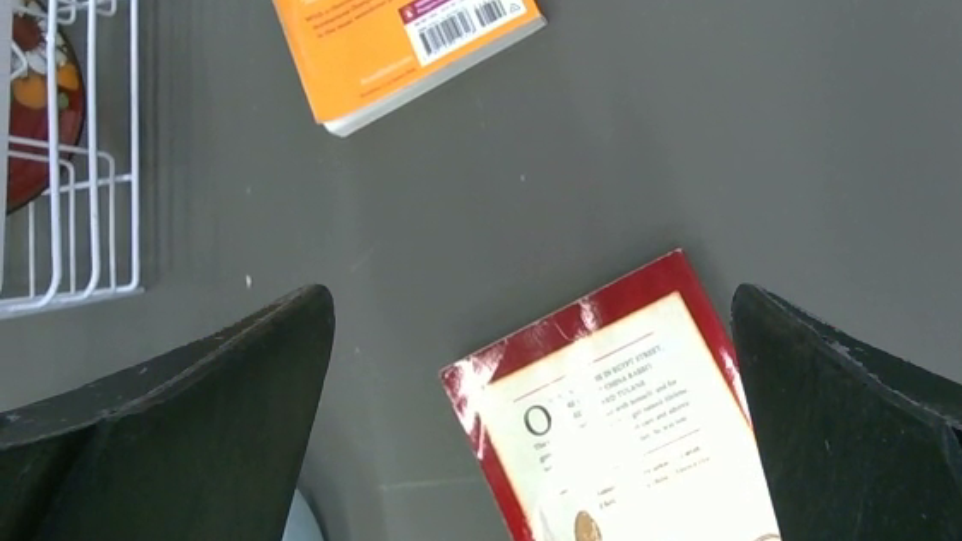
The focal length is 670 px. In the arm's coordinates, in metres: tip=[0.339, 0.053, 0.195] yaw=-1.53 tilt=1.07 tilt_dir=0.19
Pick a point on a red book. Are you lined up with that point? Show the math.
Red book: pixel (603, 416)
Where the gripper would land if it went straight down: (628, 316)
Error right in the image ≈ -0.012 m
Error up in the image ≈ -0.046 m
Image right, in the arm's axes = (cos(yaw), sin(yaw)) = (cos(-1.53), sin(-1.53)) = (0.041, -0.999)
Image up, in the arm's axes = (-sin(yaw), cos(yaw)) = (0.999, 0.041)
Move = error right × image right + error up × image up = -0.012 × (0.041, -0.999) + (-0.046) × (0.999, 0.041) = (-0.046, 0.010) m
Goal = tip + move = (0.339, 0.053) + (-0.046, 0.010) = (0.293, 0.063) m
Length of the move = √((-0.046)² + 0.010²) = 0.047 m
Lined up (within 0.02 m)? 0.047 ≥ 0.02, so no
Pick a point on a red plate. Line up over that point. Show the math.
Red plate: pixel (71, 107)
Where the gripper would land if it went straight down: (628, 316)
Error right in the image ≈ -0.313 m
Error up in the image ≈ 0.117 m
Image right, in the arm's axes = (cos(yaw), sin(yaw)) = (cos(-1.53), sin(-1.53)) = (0.041, -0.999)
Image up, in the arm's axes = (-sin(yaw), cos(yaw)) = (0.999, 0.041)
Move = error right × image right + error up × image up = -0.313 × (0.041, -0.999) + 0.117 × (0.999, 0.041) = (0.104, 0.317) m
Goal = tip + move = (0.339, 0.053) + (0.104, 0.317) = (0.443, 0.370) m
Length of the move = √(0.104² + 0.317²) = 0.334 m
Lined up to begin with (within 0.02 m)? 0.334 ≥ 0.02, so no
